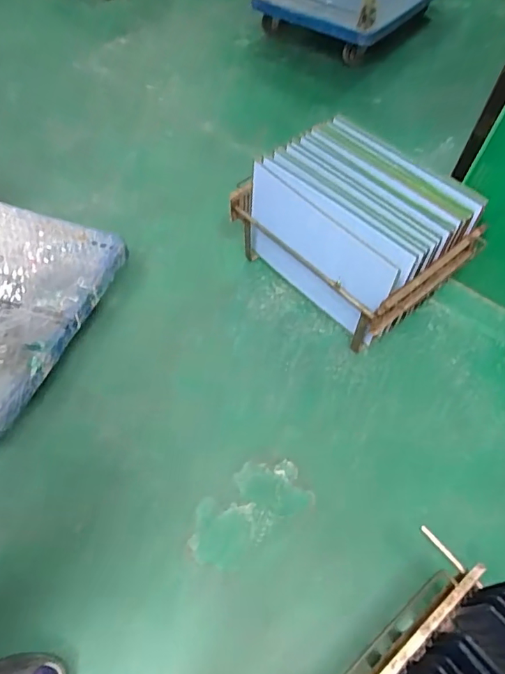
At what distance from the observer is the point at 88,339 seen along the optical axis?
130.5 cm

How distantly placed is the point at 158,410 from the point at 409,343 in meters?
0.683

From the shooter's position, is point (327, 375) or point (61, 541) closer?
point (61, 541)

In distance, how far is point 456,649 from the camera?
59.6cm

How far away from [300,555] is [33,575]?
55.1cm

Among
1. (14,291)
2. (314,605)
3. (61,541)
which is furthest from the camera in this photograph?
(14,291)

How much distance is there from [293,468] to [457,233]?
2.166 feet

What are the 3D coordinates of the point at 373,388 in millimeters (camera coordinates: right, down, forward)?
(300, 127, 1188)

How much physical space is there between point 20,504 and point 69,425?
0.641 feet

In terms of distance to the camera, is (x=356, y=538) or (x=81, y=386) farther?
(x=81, y=386)

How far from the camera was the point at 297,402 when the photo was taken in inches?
46.15

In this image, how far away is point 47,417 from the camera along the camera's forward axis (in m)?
1.153

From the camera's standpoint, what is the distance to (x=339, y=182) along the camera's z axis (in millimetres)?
1130

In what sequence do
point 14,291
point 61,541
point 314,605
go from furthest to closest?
point 14,291, point 61,541, point 314,605

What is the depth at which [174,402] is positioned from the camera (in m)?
1.200

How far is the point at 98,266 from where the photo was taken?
1.195m

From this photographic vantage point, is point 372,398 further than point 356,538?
Yes

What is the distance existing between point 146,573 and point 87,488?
0.234 meters

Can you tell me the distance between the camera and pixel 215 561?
0.972 meters

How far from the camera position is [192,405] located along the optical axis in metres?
1.194

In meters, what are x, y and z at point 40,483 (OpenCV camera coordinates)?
(-0.478, 0.330, 1.081)

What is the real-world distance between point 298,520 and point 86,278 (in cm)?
73.8

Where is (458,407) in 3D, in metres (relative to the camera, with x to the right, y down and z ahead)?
(0.503, 0.173, 1.170)
